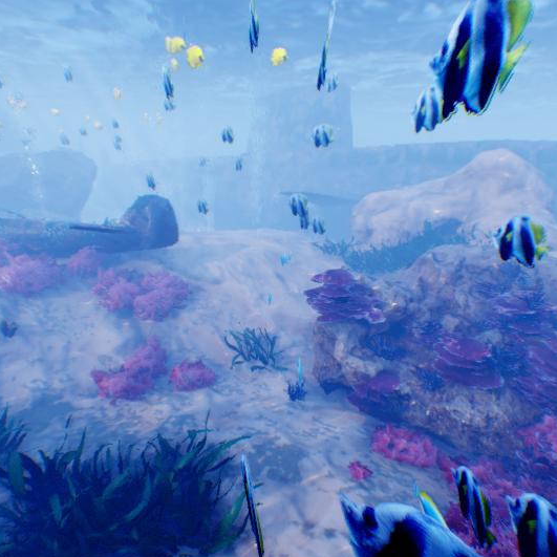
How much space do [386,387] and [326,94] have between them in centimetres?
2475

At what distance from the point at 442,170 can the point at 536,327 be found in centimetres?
1560

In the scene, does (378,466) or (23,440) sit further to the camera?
(23,440)

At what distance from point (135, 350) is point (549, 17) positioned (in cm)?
2599

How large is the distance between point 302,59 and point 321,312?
2493 cm

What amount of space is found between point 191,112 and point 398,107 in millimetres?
30654

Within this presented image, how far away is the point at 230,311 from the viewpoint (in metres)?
11.1

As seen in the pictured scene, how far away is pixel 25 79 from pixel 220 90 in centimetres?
1901

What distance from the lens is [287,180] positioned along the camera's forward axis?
85.4 ft

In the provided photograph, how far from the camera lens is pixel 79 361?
862 centimetres

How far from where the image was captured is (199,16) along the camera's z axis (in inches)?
751

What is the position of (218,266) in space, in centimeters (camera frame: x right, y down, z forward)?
(-225, -39, 1246)

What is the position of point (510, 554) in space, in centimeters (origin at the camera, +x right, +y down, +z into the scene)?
(249, 298, 352)

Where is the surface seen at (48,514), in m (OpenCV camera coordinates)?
(-2.95, 3.03, 3.98)

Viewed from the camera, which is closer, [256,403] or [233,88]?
[256,403]

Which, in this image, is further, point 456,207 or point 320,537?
point 456,207

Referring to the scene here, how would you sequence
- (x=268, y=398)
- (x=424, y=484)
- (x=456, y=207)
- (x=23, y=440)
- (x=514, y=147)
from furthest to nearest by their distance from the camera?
1. (x=514, y=147)
2. (x=456, y=207)
3. (x=268, y=398)
4. (x=23, y=440)
5. (x=424, y=484)

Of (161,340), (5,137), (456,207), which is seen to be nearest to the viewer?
(161,340)

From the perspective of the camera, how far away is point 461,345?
22.7 feet

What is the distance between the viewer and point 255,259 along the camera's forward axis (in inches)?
512

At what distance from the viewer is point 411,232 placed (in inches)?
563

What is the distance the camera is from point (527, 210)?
41.5ft

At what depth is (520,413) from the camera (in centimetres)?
652
